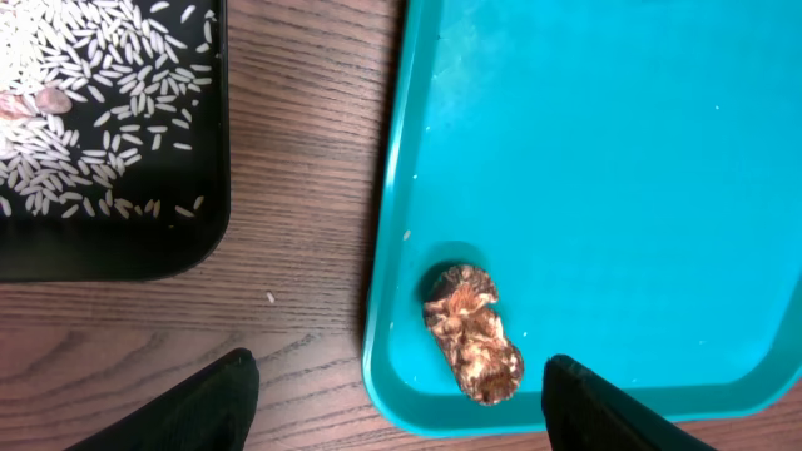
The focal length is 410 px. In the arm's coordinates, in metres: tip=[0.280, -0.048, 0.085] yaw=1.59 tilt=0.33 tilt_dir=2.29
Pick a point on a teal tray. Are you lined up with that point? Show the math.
Teal tray: at (594, 158)
Where the gripper would land: (347, 253)
Gap right in the picture ≈ 0.124 m
Gap up in the picture ≈ 0.042 m
Picture right, in the arm's axes = (cos(yaw), sin(yaw)) = (cos(1.59), sin(1.59)) = (-0.019, 1.000)
Picture up, in the arm's axes = (-sin(yaw), cos(yaw)) = (-1.000, -0.019)
Move = gap right × picture right + gap up × picture up = 0.124 × (-0.019, 1.000) + 0.042 × (-1.000, -0.019) = (-0.044, 0.123) m
Goal = tip + move = (0.280, -0.048) + (-0.044, 0.123) = (0.236, 0.075) m
Distance to move = √((-0.044)² + 0.123²) = 0.131 m
Lined up (within 0.02 m)? 0.131 ≥ 0.02, so no
